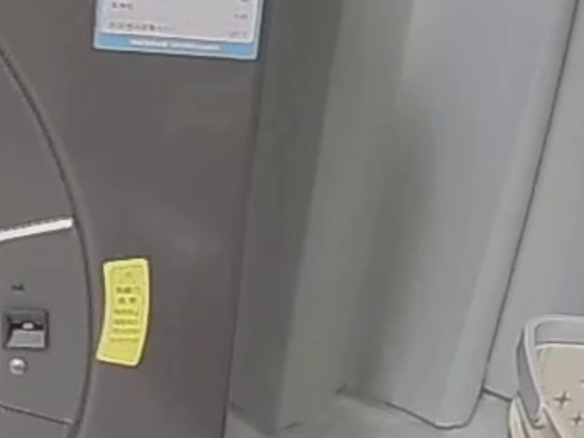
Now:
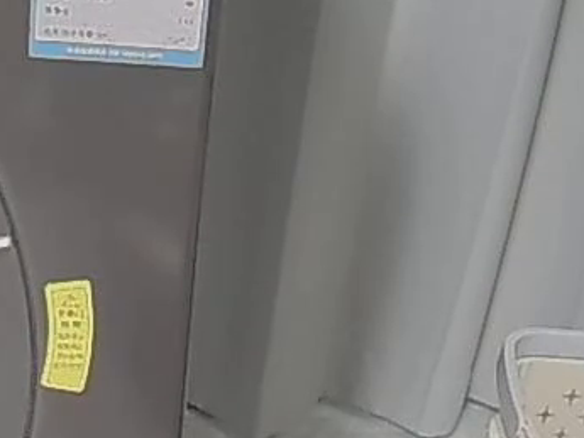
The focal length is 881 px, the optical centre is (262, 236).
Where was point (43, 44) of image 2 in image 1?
[108, 37]
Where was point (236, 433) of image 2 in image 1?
[257, 423]
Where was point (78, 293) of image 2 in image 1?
[136, 271]
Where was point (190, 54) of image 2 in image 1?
[245, 47]
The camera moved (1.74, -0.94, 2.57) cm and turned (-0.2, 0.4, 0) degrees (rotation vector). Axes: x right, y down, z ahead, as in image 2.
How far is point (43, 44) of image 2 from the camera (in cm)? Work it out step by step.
Same point in image 1: (108, 37)
Lens distortion: too large to triangulate
Depth ≈ 32.3 cm
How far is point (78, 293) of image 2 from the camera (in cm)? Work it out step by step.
Same point in image 1: (136, 271)
Lens distortion: small
With the camera's turn undone = (136, 271) rotated by (0.2, -0.4, 0) degrees = (130, 268)
Disparity in x = 130 − 78 = 52 px
Pixels from centre = 130 − 262 = -132 px
Depth = (focal length × move right − pixels from centre × move ahead) ÷ disparity = (881 × 1.74 − (-132) × 2.57) ÷ 52 = (1532.94 − (-339.24)) ÷ 52 = 1872.18 ÷ 52 = 36.0 cm
